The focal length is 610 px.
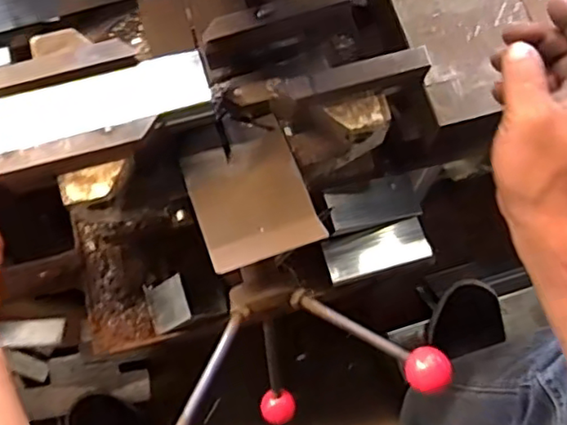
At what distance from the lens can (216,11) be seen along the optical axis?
22.12 inches

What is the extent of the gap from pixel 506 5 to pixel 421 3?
0.261 ft

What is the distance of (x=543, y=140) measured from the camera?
1.215 feet

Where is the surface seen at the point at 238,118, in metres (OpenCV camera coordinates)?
(-0.041, -0.086, 0.555)

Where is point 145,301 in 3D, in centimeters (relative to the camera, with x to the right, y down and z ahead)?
(-15.0, 9.7, 65.9)

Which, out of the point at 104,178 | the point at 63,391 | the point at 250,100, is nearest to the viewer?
the point at 104,178

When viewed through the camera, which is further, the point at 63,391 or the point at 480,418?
the point at 63,391

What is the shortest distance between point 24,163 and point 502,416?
497 mm

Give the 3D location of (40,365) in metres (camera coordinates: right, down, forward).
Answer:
(-0.364, 0.229, 0.908)

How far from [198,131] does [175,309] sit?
7.91 inches

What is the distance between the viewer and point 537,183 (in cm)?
37.9

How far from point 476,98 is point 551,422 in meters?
0.28

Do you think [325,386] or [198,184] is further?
[325,386]

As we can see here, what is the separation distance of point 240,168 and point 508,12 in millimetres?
295

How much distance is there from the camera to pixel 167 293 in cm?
64.5

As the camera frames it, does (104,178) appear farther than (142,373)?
No

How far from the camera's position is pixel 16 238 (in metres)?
0.74

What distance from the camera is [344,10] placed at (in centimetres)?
74.7

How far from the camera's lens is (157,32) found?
557 mm

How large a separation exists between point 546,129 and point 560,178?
3.4 cm

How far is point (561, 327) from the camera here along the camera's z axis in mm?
402

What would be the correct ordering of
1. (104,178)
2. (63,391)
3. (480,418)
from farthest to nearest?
(63,391), (480,418), (104,178)

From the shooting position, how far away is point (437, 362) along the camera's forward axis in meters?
0.47
